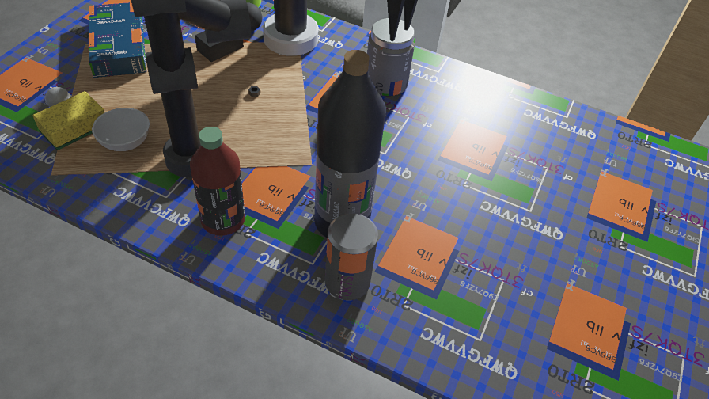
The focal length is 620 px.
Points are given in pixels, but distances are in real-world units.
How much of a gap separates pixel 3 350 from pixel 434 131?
1.348 metres

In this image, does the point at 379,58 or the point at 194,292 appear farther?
the point at 194,292

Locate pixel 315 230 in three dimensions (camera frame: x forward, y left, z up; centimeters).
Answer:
(95.1, 6.1, -4.8)

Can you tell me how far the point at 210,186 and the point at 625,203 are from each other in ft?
2.235

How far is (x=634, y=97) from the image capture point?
258.6 centimetres

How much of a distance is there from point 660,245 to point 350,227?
52.3 cm

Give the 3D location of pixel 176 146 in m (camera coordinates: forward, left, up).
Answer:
(0.969, 0.280, 0.083)

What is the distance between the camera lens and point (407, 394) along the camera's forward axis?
1.678 m

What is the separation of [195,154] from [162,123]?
0.897 ft

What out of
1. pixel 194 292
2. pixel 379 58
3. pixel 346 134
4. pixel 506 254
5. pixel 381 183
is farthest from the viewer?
pixel 194 292

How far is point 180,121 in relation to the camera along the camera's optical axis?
0.925m

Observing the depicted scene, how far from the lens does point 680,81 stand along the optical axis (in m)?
1.837

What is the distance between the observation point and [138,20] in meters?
1.201

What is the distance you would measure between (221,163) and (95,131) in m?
0.310

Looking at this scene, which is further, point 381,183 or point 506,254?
point 381,183

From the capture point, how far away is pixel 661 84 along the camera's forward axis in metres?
1.871

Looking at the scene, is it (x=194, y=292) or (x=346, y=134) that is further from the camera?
(x=194, y=292)

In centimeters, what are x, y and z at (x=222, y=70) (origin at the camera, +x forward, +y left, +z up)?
(118.1, 25.3, 24.7)

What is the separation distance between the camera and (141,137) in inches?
39.49

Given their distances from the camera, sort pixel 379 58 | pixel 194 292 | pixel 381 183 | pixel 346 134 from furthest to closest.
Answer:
pixel 194 292 > pixel 379 58 > pixel 381 183 > pixel 346 134

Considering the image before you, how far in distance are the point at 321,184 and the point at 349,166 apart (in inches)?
2.75

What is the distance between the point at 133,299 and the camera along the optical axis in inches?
71.07

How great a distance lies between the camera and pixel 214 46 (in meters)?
1.176
